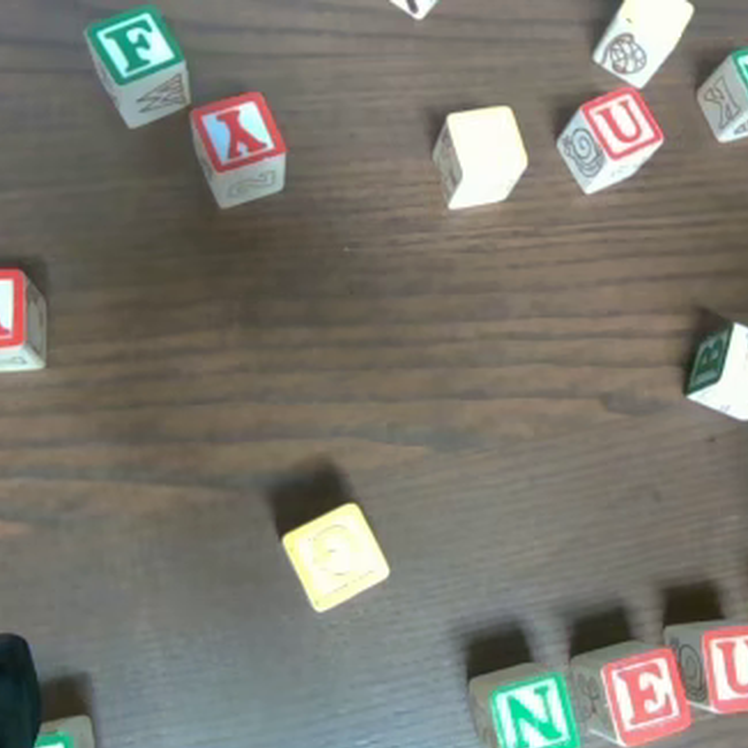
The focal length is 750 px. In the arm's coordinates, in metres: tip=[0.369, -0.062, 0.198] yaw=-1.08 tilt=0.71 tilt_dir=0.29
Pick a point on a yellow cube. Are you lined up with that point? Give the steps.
Yellow cube: at (337, 560)
Going straight down, the gripper lands at: (294, 623)
Offset right in the image: about 0.013 m
Offset up in the image: about 0.024 m
Image right, in the arm's axes = (cos(yaw), sin(yaw)) = (cos(-1.08), sin(-1.08)) = (0.471, -0.882)
Image up, in the arm's axes = (-sin(yaw), cos(yaw)) = (0.882, 0.471)
Move = offset right * image right + offset up * image up = 0.013 * (0.471, -0.882) + 0.024 * (0.882, 0.471) = (0.027, 0.000) m
New position = tip + move = (0.369, -0.062) + (0.027, 0.000) = (0.396, -0.062) m
Distance to move = sqrt(0.027^2 + 0.000^2) = 0.027 m
Lined up (within 0.02 m)? 0.027 >= 0.02, so no
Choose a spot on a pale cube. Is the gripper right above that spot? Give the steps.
Pale cube: at (742, 360)
Going straight down, the gripper lands at: (294, 623)
Offset right in the image: about 0.181 m
Offset up in the image: about 0.110 m
Image right, in the arm's axes = (cos(yaw), sin(yaw)) = (cos(-1.08), sin(-1.08)) = (0.471, -0.882)
Image up, in the arm's axes = (-sin(yaw), cos(yaw)) = (0.882, 0.471)
Move = offset right * image right + offset up * image up = 0.181 * (0.471, -0.882) + 0.110 * (0.882, 0.471) = (0.182, -0.108) m
New position = tip + move = (0.369, -0.062) + (0.182, -0.108) = (0.551, -0.170) m
Distance to move = sqrt(0.182^2 + (-0.108)^2) = 0.212 m
Lined up (within 0.02 m)? 0.212 >= 0.02, so no
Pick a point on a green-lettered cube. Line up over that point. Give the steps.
Green-lettered cube: at (521, 693)
Going straight down, the gripper lands at: (294, 623)
Offset right in the image: about 0.082 m
Offset up in the image: about -0.023 m
Image right, in the arm's axes = (cos(yaw), sin(yaw)) = (cos(-1.08), sin(-1.08)) = (0.471, -0.882)
Image up, in the arm's axes = (-sin(yaw), cos(yaw)) = (0.882, 0.471)
Move = offset right * image right + offset up * image up = 0.082 * (0.471, -0.882) + (-0.023) * (0.882, 0.471) = (0.018, -0.083) m
New position = tip + move = (0.369, -0.062) + (0.018, -0.083) = (0.387, -0.145) m
Distance to move = sqrt(0.018^2 + (-0.083)^2) = 0.085 m
Lined up already (within 0.02 m)? 0.085 >= 0.02, so no
